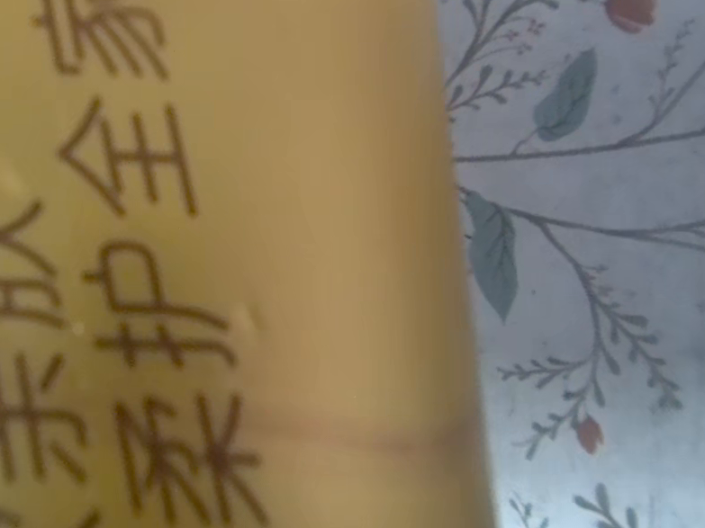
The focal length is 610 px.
the spot at pixel 576,446 camera range - 18.5 cm
the spot at pixel 668,22 depth from viewpoint - 18.3 cm
the spot at pixel 703,19 depth value - 18.5 cm
dist the spot at pixel 505,362 to the spot at pixel 668,22 - 9.0 cm
point-to-point distance the spot at pixel 576,446–the spot at pixel 681,190 - 6.6 cm
the spot at pixel 548,504 depth - 18.4 cm
range to the spot at pixel 681,190 - 18.7 cm
